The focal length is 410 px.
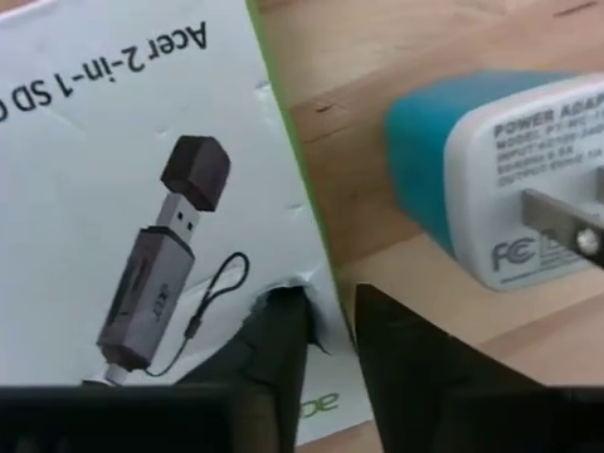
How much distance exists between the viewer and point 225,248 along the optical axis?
0.095m

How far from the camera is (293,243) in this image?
0.317 feet

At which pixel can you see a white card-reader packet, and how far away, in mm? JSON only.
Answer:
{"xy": [74, 164], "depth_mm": 85}

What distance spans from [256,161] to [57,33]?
4.5cm

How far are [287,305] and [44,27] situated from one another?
7.3 centimetres

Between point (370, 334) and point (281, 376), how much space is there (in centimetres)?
3.2

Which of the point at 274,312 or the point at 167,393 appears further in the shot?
the point at 274,312

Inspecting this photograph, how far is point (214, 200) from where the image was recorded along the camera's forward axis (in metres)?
0.091

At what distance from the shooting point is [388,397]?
0.255 feet

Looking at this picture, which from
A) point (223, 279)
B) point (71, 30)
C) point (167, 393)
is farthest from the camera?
point (223, 279)

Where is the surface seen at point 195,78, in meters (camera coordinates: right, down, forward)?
(-0.022, -0.030, 0.082)

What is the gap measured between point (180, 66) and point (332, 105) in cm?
3.8

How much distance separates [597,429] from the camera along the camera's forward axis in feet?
0.118

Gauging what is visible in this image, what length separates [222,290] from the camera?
0.320 ft

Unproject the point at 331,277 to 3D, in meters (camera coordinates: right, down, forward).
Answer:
(0.007, 0.013, 0.100)

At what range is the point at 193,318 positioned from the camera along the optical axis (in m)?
0.099

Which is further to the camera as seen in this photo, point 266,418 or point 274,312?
point 274,312

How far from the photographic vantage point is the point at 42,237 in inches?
3.54

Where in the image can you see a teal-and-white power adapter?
(515,164)
